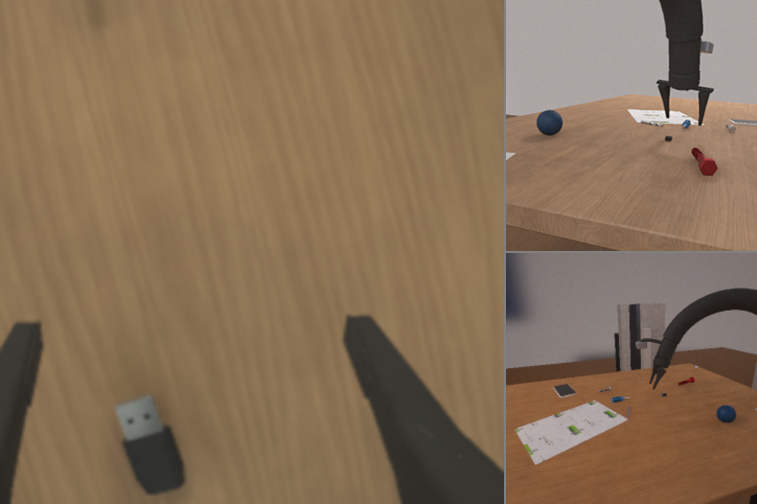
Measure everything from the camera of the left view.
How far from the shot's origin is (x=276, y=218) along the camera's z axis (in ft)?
0.669

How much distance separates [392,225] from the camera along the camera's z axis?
20.7 centimetres

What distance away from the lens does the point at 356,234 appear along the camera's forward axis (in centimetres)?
20.6

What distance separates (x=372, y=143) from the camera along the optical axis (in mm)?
203

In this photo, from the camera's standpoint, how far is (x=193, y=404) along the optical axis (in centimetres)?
21.0

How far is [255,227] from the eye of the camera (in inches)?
8.03

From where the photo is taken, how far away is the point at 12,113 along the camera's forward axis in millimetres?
195
